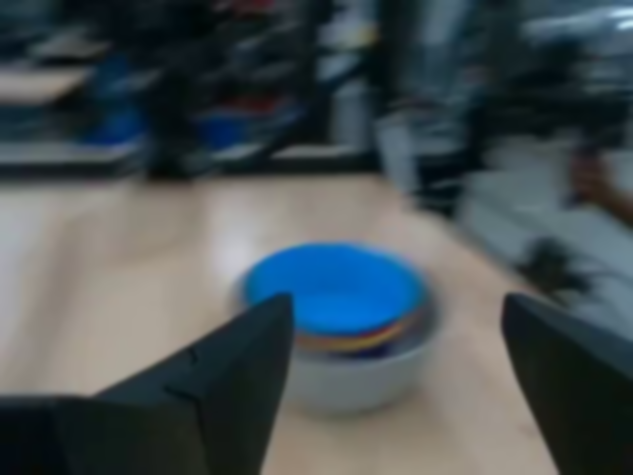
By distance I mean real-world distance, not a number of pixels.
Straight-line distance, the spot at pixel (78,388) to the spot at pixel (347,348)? 18.8cm.
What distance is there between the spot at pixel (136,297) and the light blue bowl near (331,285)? 18.6cm.
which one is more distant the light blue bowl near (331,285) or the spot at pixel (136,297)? The spot at pixel (136,297).
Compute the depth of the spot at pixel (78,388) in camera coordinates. 30.5cm.
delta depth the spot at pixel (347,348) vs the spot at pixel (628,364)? 20.0cm.
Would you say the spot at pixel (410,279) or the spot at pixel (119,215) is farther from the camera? The spot at pixel (119,215).
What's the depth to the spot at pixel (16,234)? 51.3cm.
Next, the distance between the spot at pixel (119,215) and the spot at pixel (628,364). 59.7cm.
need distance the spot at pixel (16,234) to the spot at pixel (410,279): 45.2cm.
